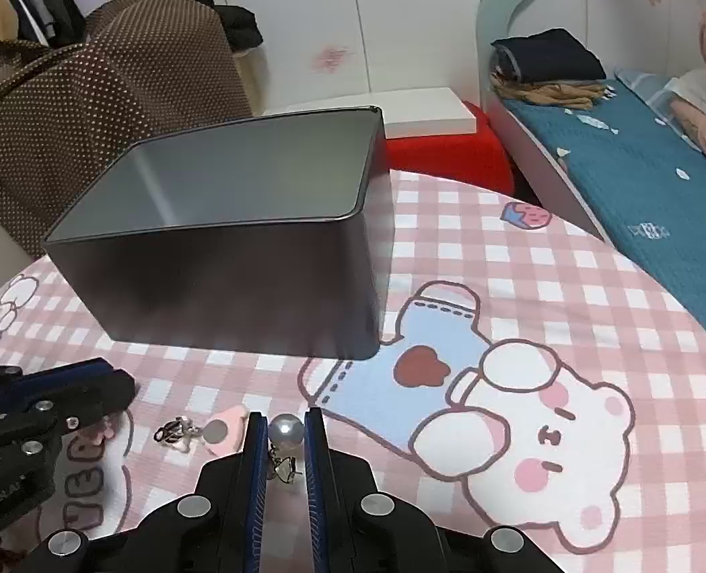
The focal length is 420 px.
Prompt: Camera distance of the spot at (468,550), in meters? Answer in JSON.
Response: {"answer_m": 0.069}

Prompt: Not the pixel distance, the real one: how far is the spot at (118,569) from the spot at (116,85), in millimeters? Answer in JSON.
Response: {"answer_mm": 706}

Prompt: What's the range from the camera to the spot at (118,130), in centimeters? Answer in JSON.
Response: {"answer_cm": 58.1}

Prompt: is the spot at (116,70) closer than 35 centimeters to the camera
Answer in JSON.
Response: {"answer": false}

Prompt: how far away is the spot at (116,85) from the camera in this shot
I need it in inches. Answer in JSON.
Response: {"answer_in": 21.3}

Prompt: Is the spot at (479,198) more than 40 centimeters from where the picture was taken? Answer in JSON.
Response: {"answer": false}

